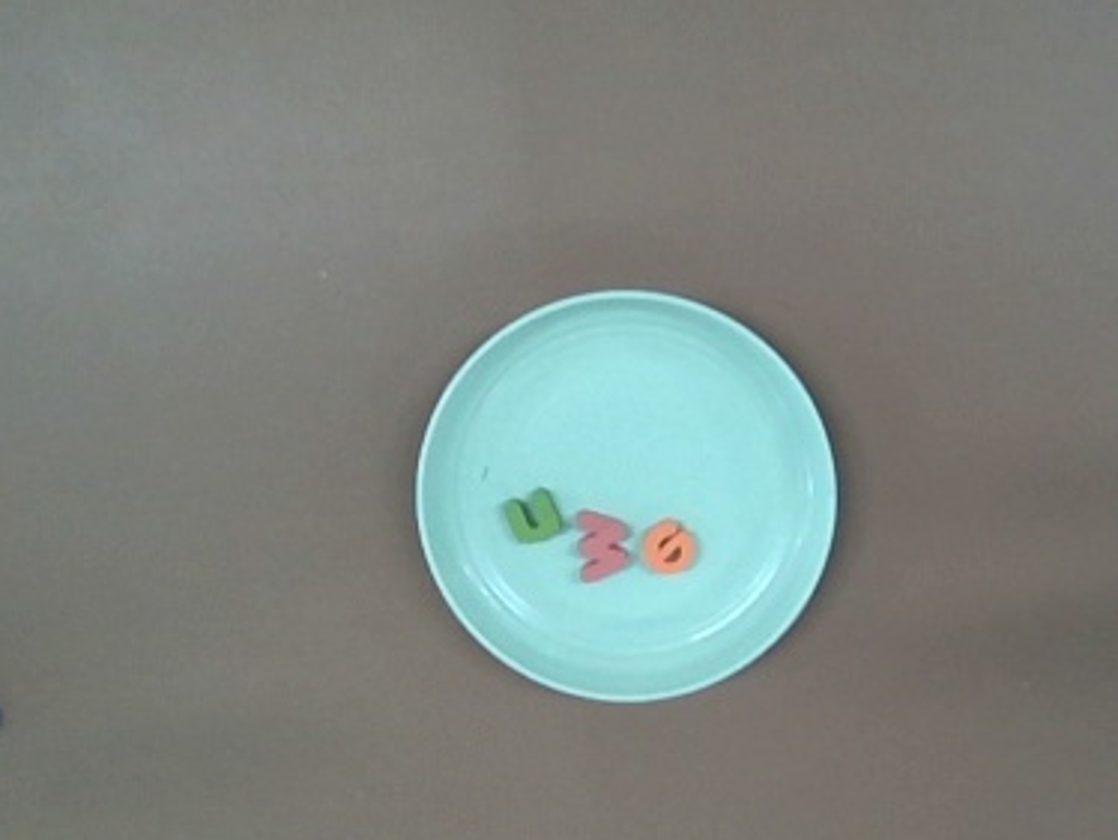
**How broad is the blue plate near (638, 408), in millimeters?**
about 199mm

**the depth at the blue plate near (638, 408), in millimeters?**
about 558mm

